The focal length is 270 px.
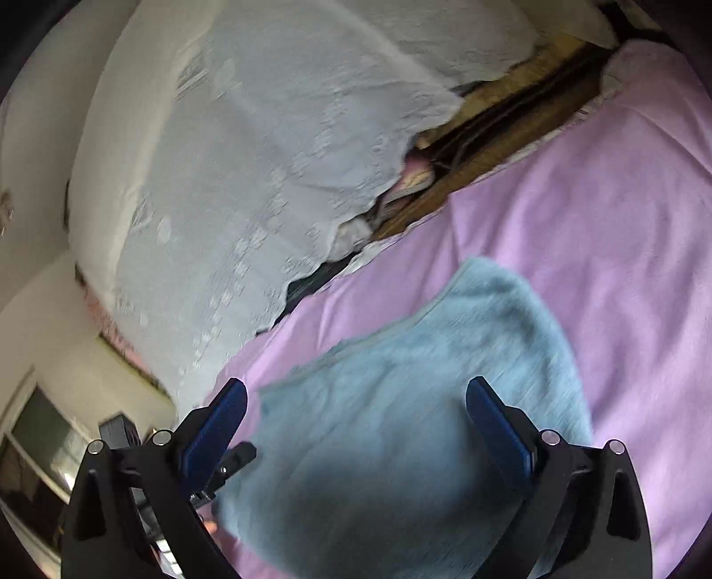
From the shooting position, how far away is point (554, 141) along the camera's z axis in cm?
20.2

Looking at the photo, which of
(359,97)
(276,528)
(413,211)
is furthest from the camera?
(413,211)

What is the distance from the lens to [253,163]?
0.48 meters

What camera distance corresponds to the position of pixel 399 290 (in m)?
0.30

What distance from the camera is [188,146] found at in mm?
471

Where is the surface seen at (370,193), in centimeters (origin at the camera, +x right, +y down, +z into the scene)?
(2.1, -19.3, 45.7)

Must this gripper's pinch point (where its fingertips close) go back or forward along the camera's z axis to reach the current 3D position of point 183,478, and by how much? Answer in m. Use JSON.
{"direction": "back", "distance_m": 0.076}

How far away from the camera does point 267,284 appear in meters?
0.67

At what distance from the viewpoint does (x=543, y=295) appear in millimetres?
156

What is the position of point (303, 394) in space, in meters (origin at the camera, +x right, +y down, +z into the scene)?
(-0.054, 0.090, 0.252)

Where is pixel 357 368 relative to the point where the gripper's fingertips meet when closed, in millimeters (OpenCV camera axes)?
(-2, 17, 88)

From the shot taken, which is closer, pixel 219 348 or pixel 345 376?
pixel 345 376

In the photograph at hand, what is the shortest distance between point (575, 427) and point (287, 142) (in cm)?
54.1

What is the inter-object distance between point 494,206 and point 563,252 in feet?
0.33

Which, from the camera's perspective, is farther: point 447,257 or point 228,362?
point 228,362

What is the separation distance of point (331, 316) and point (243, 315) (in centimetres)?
45.4

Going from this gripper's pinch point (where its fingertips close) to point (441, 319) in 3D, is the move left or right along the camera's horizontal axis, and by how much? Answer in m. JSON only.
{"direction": "right", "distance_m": 0.056}

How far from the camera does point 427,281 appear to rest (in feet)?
0.87

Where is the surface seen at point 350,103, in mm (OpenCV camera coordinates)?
(-13, -320, 355)

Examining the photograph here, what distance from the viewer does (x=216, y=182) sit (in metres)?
0.52

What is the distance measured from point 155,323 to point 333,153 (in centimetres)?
88.8

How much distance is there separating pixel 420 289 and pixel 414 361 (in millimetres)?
112

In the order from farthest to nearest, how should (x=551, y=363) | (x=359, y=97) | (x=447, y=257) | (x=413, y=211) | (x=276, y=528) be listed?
(x=413, y=211) > (x=359, y=97) > (x=447, y=257) > (x=276, y=528) > (x=551, y=363)

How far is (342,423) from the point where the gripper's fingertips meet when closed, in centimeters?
6.8

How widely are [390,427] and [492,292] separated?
10.3 cm

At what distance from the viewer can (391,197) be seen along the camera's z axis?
18.38 inches

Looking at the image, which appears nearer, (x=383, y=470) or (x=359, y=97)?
(x=383, y=470)
